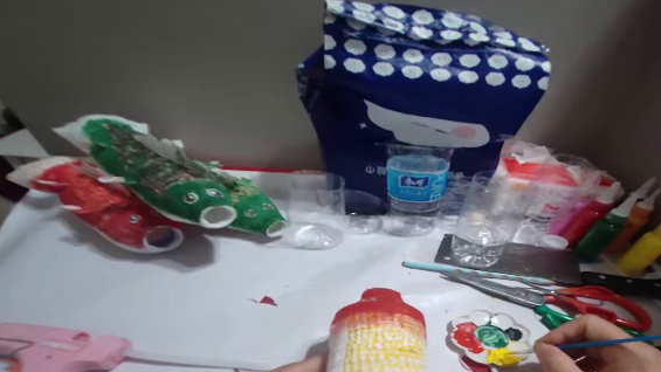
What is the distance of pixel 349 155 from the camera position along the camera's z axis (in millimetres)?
471

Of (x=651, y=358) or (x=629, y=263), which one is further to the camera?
(x=629, y=263)

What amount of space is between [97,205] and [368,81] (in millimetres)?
295

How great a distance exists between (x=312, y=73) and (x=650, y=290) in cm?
48.5

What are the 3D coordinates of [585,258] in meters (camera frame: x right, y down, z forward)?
(0.315, 0.105, 0.399)

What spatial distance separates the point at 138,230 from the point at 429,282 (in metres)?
0.284

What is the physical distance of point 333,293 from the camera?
35.0 centimetres

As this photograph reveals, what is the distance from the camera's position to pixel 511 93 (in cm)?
37.5

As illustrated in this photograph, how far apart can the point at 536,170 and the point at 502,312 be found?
0.256 meters

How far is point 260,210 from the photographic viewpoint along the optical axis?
42.4 cm

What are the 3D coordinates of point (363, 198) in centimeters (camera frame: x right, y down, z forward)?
(3.9, 1.8, 46.7)

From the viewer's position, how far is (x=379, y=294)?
0.816ft

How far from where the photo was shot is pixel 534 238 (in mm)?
440

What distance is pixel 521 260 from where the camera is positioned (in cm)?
39.7

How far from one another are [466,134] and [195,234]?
334 millimetres

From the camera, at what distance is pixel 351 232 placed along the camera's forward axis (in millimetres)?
466

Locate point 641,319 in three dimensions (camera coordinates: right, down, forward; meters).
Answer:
(0.315, 0.167, 0.288)

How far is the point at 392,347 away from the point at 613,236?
0.372m

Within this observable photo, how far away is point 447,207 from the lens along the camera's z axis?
453 millimetres
